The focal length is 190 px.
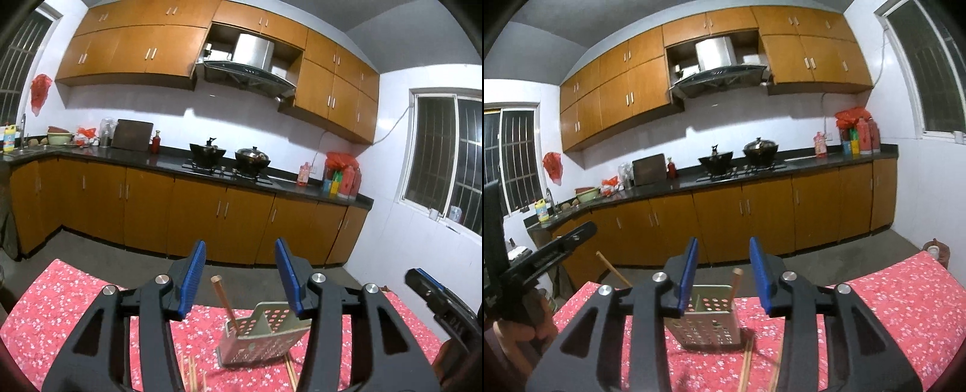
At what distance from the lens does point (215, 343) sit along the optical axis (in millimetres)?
288

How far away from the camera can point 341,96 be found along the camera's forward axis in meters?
1.483

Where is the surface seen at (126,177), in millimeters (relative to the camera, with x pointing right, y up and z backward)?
(-828, 128, -1160)

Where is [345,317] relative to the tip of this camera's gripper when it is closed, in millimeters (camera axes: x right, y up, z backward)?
(316, -329, -273)

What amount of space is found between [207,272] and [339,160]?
1.778 meters

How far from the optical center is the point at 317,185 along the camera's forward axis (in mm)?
2086

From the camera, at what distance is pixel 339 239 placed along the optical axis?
5.531 ft

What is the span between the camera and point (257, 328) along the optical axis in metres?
0.269

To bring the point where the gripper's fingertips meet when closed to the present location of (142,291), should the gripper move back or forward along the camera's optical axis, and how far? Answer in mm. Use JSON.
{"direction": "back", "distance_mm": 63}

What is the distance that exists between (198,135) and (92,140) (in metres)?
1.152

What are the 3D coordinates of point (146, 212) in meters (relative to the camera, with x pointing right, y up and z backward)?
(-0.699, -0.124, -1.262)

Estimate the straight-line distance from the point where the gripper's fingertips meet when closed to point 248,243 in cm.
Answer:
141.2

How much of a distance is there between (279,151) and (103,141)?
72.84 inches

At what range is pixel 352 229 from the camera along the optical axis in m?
1.689

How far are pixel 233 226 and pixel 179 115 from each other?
3.860 feet

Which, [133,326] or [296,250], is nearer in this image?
[133,326]

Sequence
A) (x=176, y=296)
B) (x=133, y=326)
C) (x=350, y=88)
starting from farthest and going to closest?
(x=350, y=88) → (x=133, y=326) → (x=176, y=296)

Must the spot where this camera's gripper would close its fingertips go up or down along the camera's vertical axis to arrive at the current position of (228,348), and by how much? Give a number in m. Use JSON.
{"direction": "down", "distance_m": 0.198}

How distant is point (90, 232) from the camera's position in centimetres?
120.8

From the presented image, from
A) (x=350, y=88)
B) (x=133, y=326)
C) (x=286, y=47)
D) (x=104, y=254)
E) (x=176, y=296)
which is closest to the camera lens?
(x=176, y=296)

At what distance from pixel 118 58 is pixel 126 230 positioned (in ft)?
4.984

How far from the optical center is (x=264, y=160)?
1539 millimetres

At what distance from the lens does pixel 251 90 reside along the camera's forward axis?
5.342 feet

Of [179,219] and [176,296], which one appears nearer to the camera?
[176,296]

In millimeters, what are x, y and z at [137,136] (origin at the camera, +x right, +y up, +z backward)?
(-1004, 581, -1549)

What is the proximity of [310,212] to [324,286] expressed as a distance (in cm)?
155.2

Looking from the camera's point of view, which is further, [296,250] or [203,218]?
[296,250]
